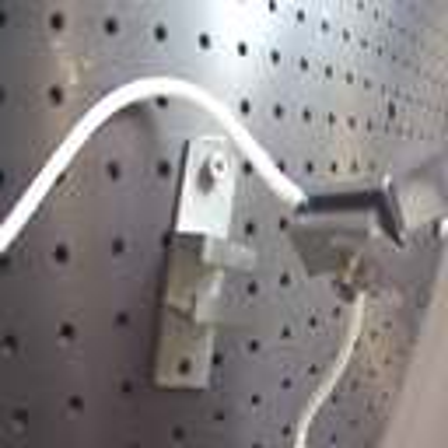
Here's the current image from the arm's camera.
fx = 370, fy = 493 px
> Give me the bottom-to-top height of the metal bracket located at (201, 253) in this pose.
2.8 centimeters.
